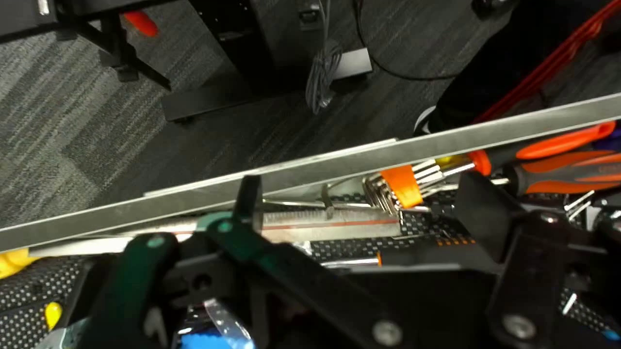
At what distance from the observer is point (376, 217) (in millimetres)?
302

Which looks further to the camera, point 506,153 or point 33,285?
point 33,285

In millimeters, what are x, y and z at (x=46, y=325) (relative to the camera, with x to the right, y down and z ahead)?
(-236, 137, 314)

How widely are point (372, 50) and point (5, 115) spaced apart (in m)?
1.15

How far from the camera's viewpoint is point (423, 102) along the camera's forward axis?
1072mm

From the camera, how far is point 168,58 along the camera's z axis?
1089 mm

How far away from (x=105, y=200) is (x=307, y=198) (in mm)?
1000

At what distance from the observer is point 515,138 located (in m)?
0.26

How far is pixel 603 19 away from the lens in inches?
22.12

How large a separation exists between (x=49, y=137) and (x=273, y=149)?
69.1cm

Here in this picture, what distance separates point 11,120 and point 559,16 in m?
1.43

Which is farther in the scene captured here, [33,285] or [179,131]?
[179,131]

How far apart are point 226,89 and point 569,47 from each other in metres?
0.81

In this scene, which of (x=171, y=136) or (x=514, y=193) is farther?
(x=171, y=136)

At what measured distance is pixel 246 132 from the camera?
108.0 centimetres

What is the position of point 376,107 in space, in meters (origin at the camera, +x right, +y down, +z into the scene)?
(0.190, -0.192, 1.074)

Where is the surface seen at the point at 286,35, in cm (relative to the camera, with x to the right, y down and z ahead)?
(-8.2, -40.9, 107.2)

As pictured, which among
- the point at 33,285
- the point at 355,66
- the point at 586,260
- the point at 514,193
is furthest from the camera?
the point at 355,66

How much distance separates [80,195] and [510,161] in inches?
46.60

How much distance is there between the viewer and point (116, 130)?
1087 millimetres

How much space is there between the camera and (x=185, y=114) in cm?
102.9

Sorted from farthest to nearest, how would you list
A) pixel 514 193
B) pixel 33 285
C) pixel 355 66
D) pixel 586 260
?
1. pixel 355 66
2. pixel 33 285
3. pixel 514 193
4. pixel 586 260

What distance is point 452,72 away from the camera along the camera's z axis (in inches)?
42.20
